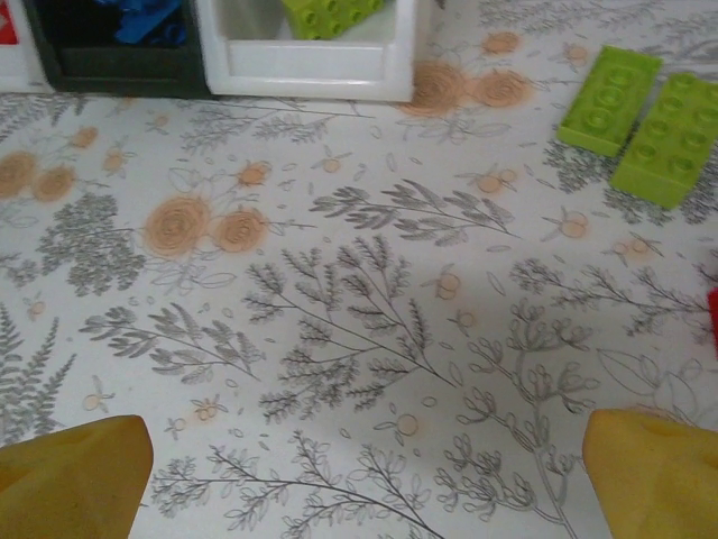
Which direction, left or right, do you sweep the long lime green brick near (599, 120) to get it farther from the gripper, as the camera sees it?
right
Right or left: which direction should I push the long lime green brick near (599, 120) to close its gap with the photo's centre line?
left
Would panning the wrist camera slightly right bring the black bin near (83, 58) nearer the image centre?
no
